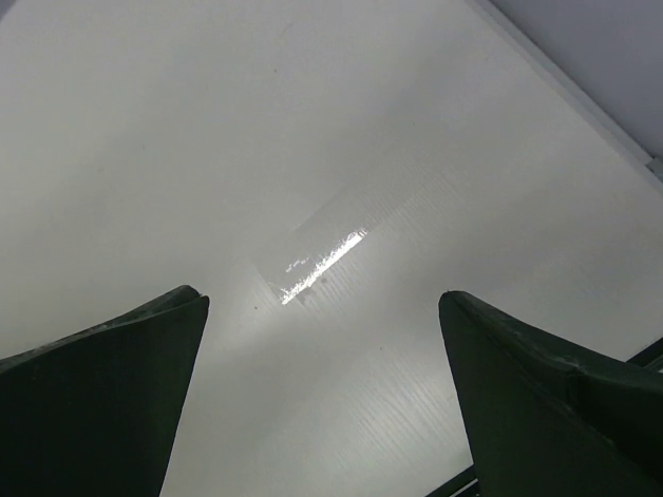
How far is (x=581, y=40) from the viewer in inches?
13.12

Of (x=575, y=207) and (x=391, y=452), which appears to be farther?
(x=391, y=452)

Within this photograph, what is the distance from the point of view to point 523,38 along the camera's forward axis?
0.36m

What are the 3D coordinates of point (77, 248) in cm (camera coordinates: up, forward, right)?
(0.0, 45.6, -28.3)

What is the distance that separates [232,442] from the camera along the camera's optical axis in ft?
1.33

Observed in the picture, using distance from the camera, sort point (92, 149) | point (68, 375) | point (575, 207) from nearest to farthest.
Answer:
point (68, 375), point (575, 207), point (92, 149)

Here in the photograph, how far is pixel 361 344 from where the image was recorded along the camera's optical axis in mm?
379

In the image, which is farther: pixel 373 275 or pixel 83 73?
pixel 83 73

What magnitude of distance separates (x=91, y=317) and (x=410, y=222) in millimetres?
357

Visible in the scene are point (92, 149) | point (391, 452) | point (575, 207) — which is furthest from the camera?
point (92, 149)

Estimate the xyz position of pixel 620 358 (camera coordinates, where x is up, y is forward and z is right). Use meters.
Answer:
(-0.088, 0.332, 0.232)

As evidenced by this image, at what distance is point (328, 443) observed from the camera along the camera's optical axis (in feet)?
1.26

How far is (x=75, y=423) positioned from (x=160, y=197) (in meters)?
0.39

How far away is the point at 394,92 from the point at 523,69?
0.362ft

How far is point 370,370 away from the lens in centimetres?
37.7

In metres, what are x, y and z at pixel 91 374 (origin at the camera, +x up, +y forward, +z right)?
(-0.024, 0.077, -0.045)

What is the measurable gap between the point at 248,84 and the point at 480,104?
0.22 meters

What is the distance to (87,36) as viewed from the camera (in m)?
0.46

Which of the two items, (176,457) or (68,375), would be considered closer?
(68,375)

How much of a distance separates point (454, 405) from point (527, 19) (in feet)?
1.12

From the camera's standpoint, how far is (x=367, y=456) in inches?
14.81

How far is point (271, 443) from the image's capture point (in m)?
0.40

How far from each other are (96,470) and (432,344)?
12.52 inches
